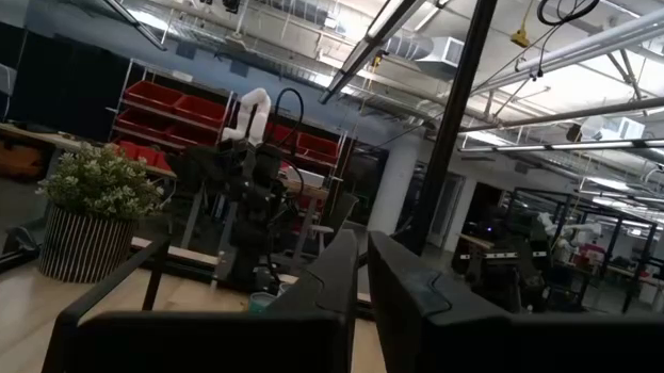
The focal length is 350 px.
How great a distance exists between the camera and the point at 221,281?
736 mm

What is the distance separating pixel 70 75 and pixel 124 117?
2.098 ft

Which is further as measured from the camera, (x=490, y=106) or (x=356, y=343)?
(x=490, y=106)

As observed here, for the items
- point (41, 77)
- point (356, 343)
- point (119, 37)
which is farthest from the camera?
point (119, 37)

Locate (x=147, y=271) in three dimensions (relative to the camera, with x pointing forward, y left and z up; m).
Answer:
(0.677, 0.362, -0.167)

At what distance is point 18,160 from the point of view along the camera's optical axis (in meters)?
3.37

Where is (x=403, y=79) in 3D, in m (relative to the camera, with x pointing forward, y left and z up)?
(4.124, -0.856, 1.281)

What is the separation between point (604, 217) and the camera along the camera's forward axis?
3782 mm

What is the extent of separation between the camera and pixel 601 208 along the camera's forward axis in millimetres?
3837

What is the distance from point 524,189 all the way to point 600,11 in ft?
7.43

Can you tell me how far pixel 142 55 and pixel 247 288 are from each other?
13.709 ft

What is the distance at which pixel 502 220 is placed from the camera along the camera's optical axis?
4.16m

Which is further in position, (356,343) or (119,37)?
(119,37)

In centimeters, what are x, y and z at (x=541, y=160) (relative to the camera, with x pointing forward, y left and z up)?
(427.5, -264.0, 32.8)

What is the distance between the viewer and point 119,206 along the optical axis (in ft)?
2.05

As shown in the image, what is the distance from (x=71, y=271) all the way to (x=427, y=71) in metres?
3.47

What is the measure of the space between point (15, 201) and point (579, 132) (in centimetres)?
549.3

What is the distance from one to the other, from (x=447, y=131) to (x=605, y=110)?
347.6 centimetres

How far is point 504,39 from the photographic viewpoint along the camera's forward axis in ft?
9.61

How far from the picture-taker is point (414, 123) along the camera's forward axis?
459.0cm

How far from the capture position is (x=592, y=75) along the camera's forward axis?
309.4 cm

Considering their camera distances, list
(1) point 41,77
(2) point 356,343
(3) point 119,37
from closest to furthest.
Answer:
(2) point 356,343, (1) point 41,77, (3) point 119,37

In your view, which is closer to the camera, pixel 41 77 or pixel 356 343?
pixel 356 343
